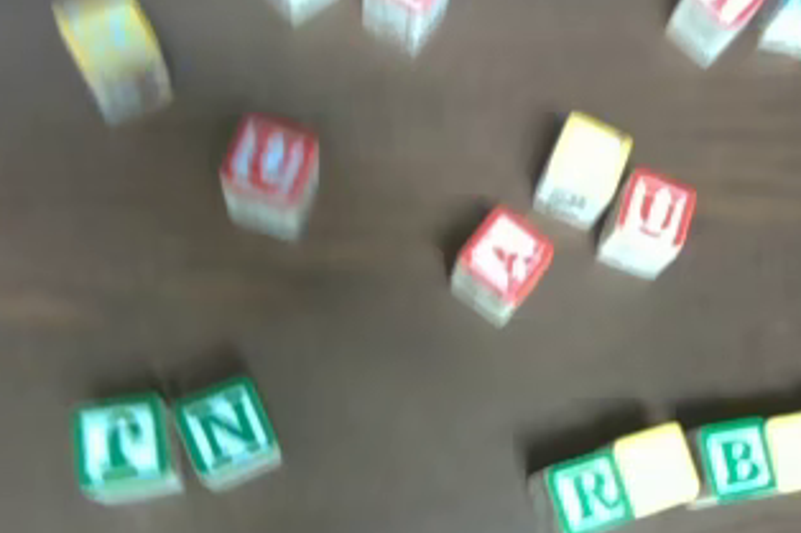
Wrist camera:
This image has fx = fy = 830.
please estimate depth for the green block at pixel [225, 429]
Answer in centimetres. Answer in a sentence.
The estimated depth of the green block at pixel [225, 429] from the camera is 29.7 cm.
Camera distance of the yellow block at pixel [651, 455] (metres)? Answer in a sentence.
Measured from the camera, the yellow block at pixel [651, 455] is 0.330 m away.
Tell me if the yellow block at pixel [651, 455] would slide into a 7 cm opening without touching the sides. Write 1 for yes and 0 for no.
1
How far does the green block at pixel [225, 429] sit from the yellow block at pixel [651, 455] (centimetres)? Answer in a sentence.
The green block at pixel [225, 429] lies at a distance from the yellow block at pixel [651, 455] of about 16.2 cm.
